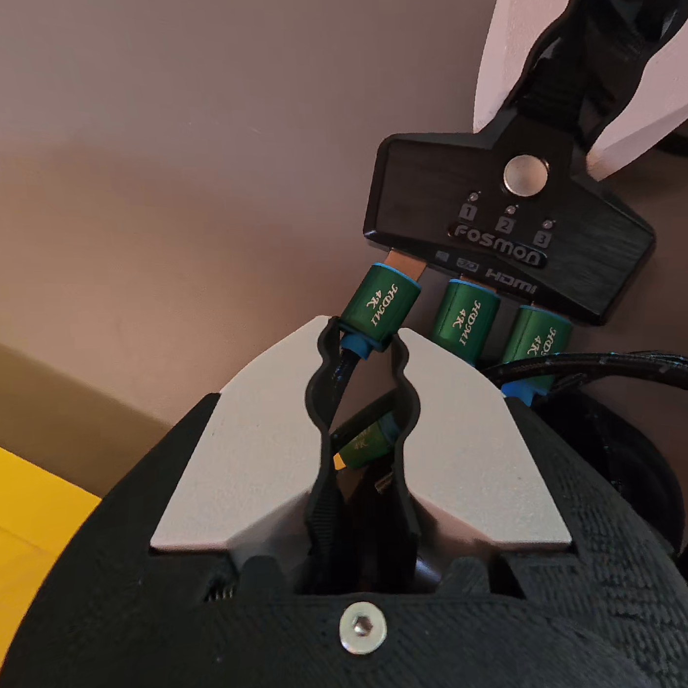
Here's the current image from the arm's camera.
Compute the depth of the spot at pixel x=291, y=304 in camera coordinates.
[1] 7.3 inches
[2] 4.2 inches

[1] 7.3 inches

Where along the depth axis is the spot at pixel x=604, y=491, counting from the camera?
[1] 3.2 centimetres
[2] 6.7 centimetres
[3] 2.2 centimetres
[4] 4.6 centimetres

[2] 6.7 centimetres

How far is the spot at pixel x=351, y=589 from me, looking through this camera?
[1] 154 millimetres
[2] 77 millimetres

[1] 154 millimetres

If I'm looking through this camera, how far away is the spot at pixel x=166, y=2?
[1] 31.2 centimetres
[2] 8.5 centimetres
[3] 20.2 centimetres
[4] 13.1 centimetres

[3] 20.2 centimetres

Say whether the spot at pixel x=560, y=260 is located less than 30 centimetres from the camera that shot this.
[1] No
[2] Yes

[2] Yes

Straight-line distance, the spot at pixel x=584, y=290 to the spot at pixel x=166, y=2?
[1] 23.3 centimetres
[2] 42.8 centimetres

[1] 23.3 centimetres

